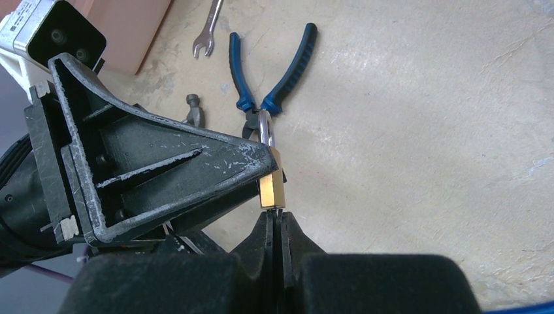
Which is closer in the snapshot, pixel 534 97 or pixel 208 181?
pixel 208 181

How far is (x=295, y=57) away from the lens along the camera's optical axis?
31.2 centimetres

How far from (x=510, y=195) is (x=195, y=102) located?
359 mm

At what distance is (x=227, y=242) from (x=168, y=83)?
0.25 m

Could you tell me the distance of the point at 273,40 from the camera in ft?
1.15

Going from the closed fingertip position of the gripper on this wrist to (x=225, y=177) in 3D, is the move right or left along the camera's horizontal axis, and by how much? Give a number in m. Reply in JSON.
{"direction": "left", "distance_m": 0.025}

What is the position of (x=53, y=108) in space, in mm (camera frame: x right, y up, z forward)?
(-120, 28, 147)

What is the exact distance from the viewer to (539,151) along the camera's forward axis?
223 millimetres

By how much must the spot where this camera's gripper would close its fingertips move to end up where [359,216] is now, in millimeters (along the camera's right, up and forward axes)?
(79, -29, 134)

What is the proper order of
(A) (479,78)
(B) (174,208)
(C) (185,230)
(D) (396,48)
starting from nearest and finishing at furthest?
(B) (174,208)
(C) (185,230)
(A) (479,78)
(D) (396,48)

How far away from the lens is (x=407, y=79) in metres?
0.27

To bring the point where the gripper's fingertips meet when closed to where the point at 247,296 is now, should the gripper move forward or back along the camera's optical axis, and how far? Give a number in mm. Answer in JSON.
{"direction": "back", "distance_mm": 103}

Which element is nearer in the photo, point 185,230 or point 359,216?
point 185,230

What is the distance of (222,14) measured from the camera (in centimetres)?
39.3

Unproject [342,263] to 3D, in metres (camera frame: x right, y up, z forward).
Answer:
(0.007, -0.012, 0.034)

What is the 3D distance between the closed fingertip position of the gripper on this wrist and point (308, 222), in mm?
165

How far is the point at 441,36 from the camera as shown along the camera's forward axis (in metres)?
0.26

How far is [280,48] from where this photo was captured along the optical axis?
13.51 inches

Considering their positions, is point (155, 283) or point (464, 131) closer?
point (155, 283)

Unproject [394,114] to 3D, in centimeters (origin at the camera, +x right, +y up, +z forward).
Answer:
(10.9, 4.5, 27.6)

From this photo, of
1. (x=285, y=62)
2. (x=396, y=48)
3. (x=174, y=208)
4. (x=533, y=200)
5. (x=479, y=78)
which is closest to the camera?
(x=174, y=208)

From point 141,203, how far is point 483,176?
0.26 metres

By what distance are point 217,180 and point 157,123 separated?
43mm

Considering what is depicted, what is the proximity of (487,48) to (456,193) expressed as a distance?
0.13m

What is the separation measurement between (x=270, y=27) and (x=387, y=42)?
14.7cm

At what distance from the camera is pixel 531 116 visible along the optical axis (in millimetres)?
227

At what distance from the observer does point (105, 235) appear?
4.60 inches
